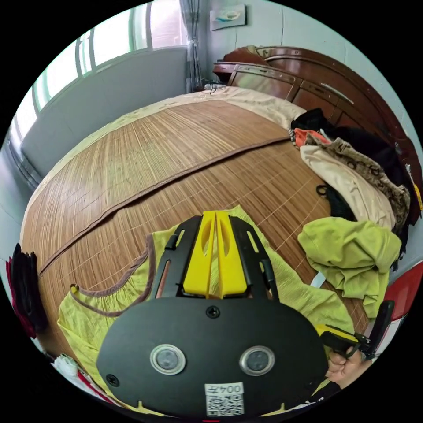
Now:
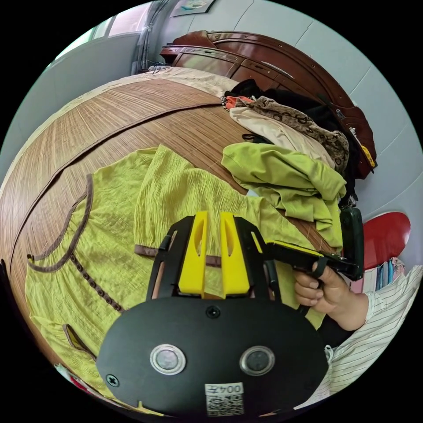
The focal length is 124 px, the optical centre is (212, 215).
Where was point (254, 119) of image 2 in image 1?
[327, 163]
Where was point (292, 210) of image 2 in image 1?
[349, 292]
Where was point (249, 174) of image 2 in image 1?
[325, 261]
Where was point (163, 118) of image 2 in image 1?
[233, 162]
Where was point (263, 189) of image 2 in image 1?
[331, 270]
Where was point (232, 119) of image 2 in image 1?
[304, 161]
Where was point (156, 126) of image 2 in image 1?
[226, 174]
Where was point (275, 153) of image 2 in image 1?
[356, 239]
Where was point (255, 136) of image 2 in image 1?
[329, 188]
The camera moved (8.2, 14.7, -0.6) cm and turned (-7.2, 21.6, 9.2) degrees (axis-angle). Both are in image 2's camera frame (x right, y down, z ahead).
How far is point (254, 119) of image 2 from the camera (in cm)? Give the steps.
In image 1: (327, 163)
Lens distortion: too large to triangulate
Depth by eye ≈ 52.9 cm
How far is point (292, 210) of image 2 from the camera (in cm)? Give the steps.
In image 1: (349, 292)
Lens distortion: too large to triangulate
Depth by eye ≈ 34.0 cm
